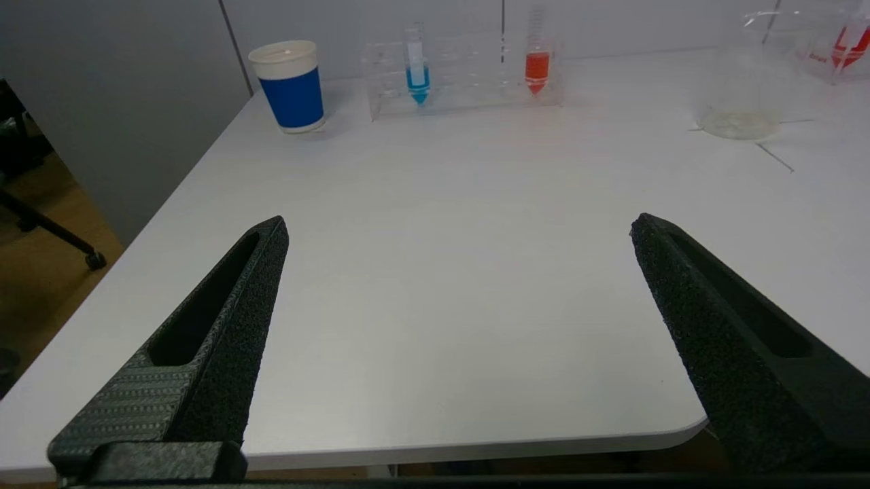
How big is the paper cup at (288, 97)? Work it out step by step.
Physical size ~ 11.3 cm
Edge pixels: (280, 42), (293, 132)
Size in pixels = sqrt((293 - 280)**2 + (132 - 42)**2) = 91 px
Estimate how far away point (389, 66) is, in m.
0.633
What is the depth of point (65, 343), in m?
0.306
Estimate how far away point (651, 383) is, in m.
0.245
